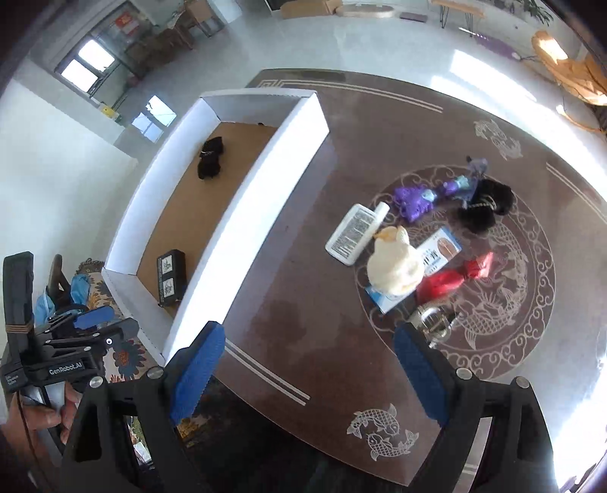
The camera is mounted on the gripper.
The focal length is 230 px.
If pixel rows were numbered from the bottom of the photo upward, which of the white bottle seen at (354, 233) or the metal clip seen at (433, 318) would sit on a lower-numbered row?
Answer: The metal clip
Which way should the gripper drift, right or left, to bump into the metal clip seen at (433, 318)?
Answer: Right
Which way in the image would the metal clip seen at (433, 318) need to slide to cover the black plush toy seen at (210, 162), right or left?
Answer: Left
